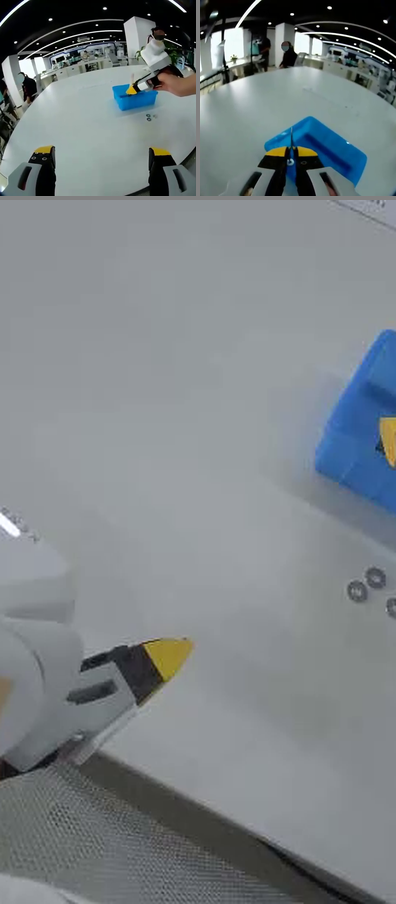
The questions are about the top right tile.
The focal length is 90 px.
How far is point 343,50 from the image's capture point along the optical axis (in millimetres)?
4488

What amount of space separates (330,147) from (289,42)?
205.8 cm

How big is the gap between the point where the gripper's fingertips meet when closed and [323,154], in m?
0.095

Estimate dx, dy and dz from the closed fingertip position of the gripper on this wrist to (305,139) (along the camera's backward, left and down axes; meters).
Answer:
(-0.076, -0.026, 0.030)

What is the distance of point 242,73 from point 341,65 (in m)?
2.900

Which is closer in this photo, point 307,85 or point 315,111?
point 315,111

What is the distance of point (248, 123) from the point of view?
21.9 cm

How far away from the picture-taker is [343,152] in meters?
0.140

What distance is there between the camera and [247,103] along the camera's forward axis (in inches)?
11.77

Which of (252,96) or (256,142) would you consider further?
(252,96)

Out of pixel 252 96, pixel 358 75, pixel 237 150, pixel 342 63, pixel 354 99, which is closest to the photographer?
pixel 237 150

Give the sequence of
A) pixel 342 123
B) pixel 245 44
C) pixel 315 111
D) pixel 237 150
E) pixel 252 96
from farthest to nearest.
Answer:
1. pixel 245 44
2. pixel 252 96
3. pixel 315 111
4. pixel 342 123
5. pixel 237 150

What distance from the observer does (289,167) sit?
128mm

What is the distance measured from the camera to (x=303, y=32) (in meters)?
3.960

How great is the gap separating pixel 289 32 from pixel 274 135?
4105 millimetres

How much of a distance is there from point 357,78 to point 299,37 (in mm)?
3825

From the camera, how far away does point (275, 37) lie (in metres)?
3.490

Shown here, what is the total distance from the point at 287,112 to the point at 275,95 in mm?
118

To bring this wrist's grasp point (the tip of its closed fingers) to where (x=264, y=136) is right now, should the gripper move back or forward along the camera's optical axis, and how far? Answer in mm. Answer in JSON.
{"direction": "forward", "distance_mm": 69}

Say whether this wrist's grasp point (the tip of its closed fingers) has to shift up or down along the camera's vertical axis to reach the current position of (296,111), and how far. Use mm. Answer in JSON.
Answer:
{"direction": "up", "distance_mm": 25}

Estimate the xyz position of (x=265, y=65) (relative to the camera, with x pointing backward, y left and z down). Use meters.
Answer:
(-2.249, 0.912, -0.938)

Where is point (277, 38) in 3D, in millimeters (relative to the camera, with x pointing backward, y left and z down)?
(-3143, 851, -2692)

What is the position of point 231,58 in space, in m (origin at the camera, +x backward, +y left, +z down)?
(-2.002, 2.143, -1.365)

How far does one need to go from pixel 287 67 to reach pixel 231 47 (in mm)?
3186

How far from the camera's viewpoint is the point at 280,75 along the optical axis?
0.627m

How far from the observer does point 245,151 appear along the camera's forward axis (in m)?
0.145

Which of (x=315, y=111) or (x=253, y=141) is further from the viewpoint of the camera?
(x=315, y=111)
